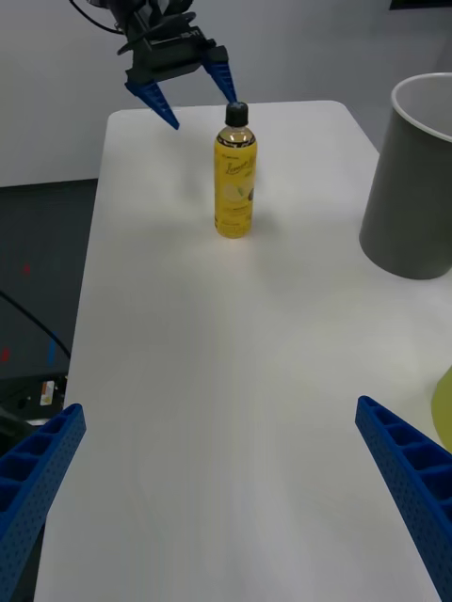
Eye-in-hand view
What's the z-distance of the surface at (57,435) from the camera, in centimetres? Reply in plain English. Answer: 13.2 cm or so.
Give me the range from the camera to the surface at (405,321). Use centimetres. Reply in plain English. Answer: Roughly 52.1 cm from the viewpoint.
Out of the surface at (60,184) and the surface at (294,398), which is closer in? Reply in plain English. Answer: Pretty sure it's the surface at (294,398).
